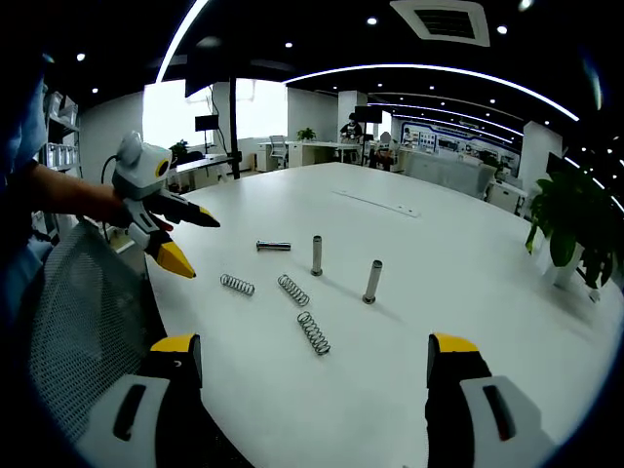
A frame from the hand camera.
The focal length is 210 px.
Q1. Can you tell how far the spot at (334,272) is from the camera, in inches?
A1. Roughly 11.8in from the viewpoint.

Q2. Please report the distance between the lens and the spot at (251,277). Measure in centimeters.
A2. I'd say 28.4cm.

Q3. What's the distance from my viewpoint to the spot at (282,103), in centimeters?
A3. Estimated at 439.5cm.

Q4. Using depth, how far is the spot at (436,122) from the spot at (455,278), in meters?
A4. My estimate is 6.912m.

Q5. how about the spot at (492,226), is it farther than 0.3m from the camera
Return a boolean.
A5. true

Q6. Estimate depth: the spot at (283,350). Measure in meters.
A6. It's about 0.184m away.

